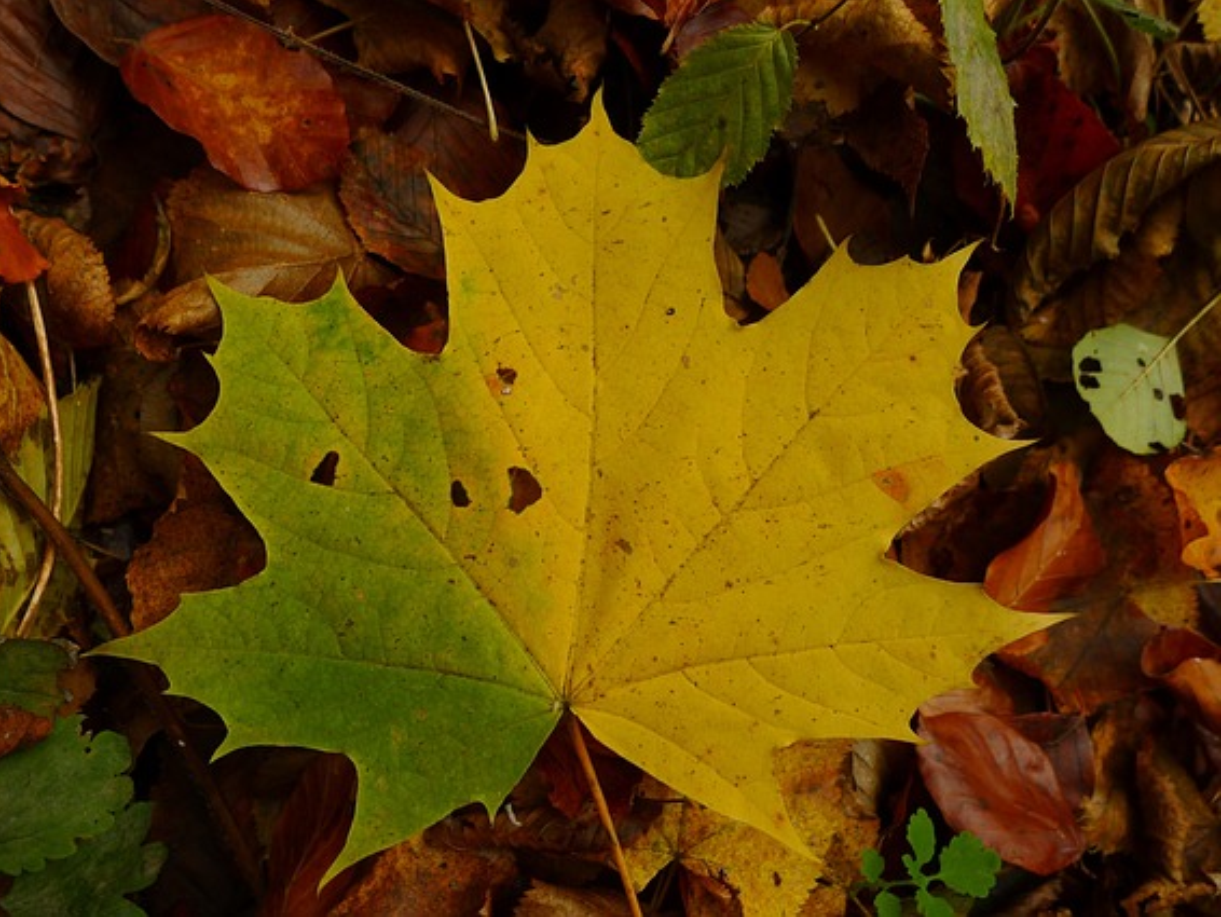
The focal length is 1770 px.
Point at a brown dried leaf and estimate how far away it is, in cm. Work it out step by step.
Position in the image: (242, 100)
Opposite edges: (141, 42), (341, 158)
Apparent size = sqrt((341 - 141)^2 + (158 - 42)^2) = 231 px
Real size ≈ 4.3 cm
Depth = focal length * real size / apparent size = 1770 * 4.3 / 231 = 32.9 cm
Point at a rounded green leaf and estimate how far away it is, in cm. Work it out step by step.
Position in the image: (1131, 387)
Opposite edges: (1099, 331), (1170, 449)
Apparent size = sqrt((1170 - 1099)^2 + (449 - 331)^2) = 138 px
Real size ≈ 2.8 cm
Depth = focal length * real size / apparent size = 1770 * 2.8 / 138 = 35.9 cm
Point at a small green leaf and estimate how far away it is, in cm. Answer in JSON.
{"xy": [42, 801], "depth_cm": 29.1}
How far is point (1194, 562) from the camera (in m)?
0.352
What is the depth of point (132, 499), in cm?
32.5
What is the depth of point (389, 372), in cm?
27.8
